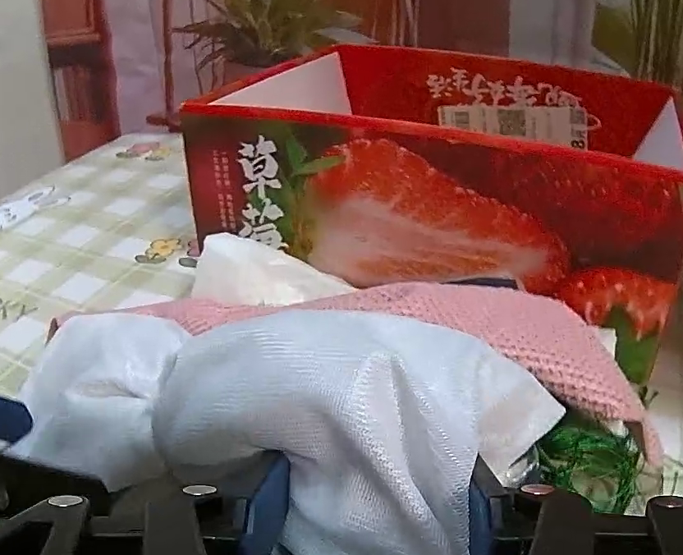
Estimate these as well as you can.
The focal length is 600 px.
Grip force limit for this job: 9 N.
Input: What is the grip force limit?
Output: 9 N.
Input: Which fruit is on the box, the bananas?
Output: Not bananas; it shows strawberries.
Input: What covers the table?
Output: A checkered cloth with cartoon prints.
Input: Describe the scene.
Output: A gripper is at a pile of white and pink cloths on a table with a checkered cover. Behind the pile is an open red box printed with strawberries, and some green stringy material pokes out at the right. A leafy plant is visible in the background.
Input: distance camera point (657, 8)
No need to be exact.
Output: The depth is 53 cm.
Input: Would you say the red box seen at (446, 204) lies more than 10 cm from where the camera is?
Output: Yes.
